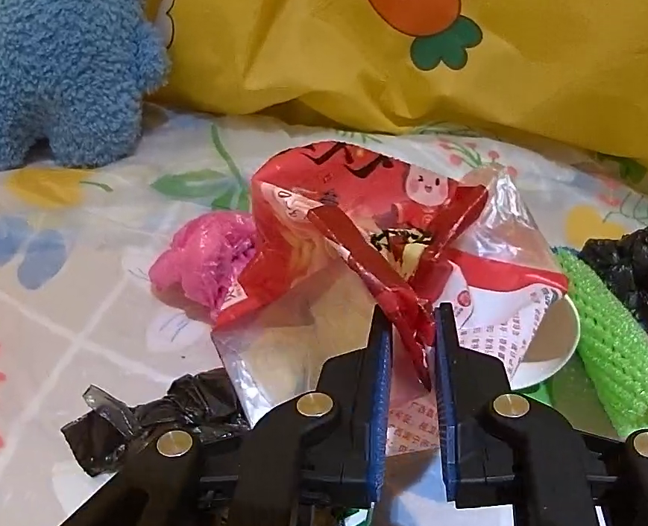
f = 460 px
What's the camera's distance to the spot at column 441, row 281? Answer in a sentence.
The depth is 14.4 cm.
The spot at column 221, row 69 is how far from the camera? Answer in a sentence.
I'd say 31.6 cm.
How far does the spot at column 83, row 401 lie from the point of view of this shot? Tell me briefly.
Estimated at 18.1 cm.
